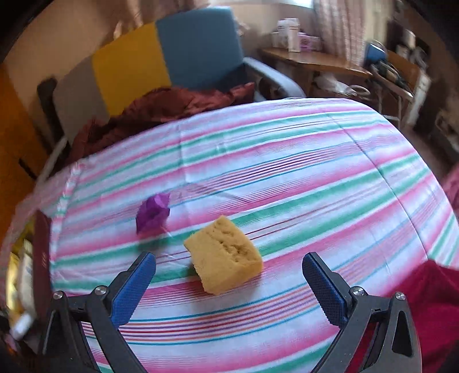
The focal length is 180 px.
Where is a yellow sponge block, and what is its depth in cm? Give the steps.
Pixel: (225, 255)
Edge pixels: (196, 272), (249, 239)
Apparent size = sqrt((249 - 196)**2 + (272 - 239)**2) = 62 px
Physical size ~ 5.9 cm
Depth = focal length * physical size / apparent size = 180 * 5.9 / 62 = 17.1 cm
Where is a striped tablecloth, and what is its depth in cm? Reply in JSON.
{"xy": [287, 161], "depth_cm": 25.9}
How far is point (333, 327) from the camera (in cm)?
12.4
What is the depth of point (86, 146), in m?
0.453
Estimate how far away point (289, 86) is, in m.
0.456
